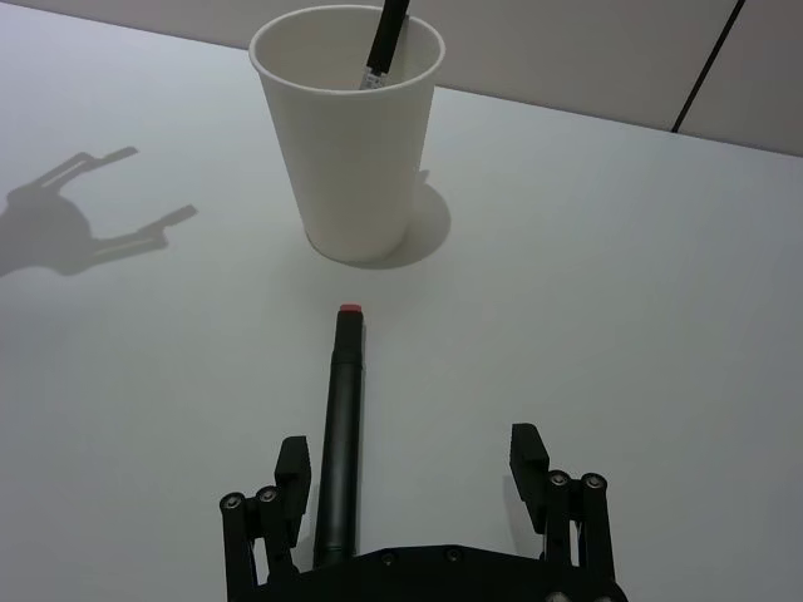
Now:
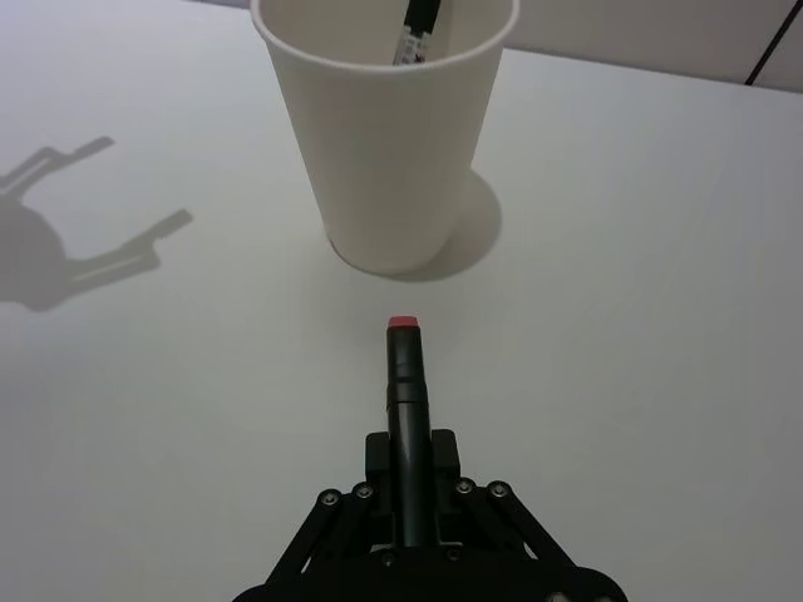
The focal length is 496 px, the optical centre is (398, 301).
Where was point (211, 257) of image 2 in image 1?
[209, 243]
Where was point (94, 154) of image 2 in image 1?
[120, 160]
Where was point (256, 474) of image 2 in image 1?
[230, 403]
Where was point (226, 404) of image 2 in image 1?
[211, 351]
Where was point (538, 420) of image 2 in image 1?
[462, 377]
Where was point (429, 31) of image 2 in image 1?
[386, 72]
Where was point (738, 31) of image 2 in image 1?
[661, 88]
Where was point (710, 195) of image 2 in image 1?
[630, 215]
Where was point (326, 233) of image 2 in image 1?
[305, 228]
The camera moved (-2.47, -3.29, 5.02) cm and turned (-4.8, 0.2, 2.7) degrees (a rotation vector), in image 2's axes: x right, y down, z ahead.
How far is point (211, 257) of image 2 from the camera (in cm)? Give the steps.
Match in image 1: (209, 243)
Lens distortion: small
Without the rotation = (209, 243) rotated by (4.8, -0.2, -2.7) degrees = (201, 209)
Disparity in y = 209 - 257 = -48 px
Pixels from centre = 209 - 301 = -92 px
Depth = (focal length * move down - pixels from centre * move ahead) / disparity = (496 * (-3.29) - (-92) * 5.02) / (-48) = (-1631.84 - (-461.84)) / (-48) = -1170 / (-48) = 24.4 cm
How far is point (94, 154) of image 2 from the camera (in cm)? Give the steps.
Match in image 1: (120, 160)
Lens distortion: small
Without the rotation = (120, 160) rotated by (4.8, -0.2, -2.7) degrees = (103, 127)
Disparity in y = 127 - 154 = -27 px
Pixels from centre = 127 - 301 = -174 px
Depth = (focal length * move down - pixels from centre * move ahead) / disparity = (496 * (-3.29) - (-174) * 5.02) / (-27) = (-1631.84 - (-873.48)) / (-27) = -758.36 / (-27) = 28.1 cm
